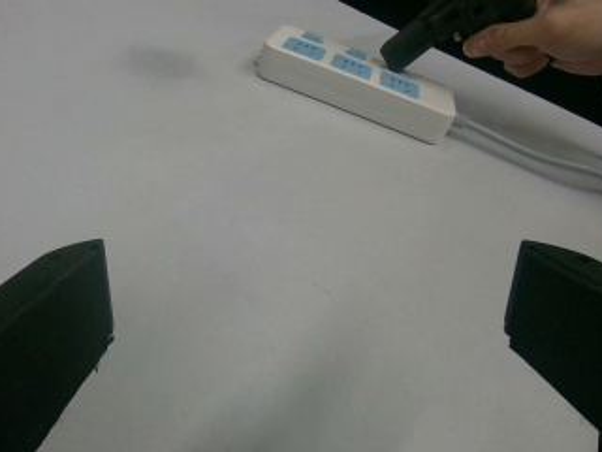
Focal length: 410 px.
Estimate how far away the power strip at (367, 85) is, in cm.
32.7
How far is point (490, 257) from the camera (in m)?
0.250
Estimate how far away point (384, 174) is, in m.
0.287
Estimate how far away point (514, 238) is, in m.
0.272
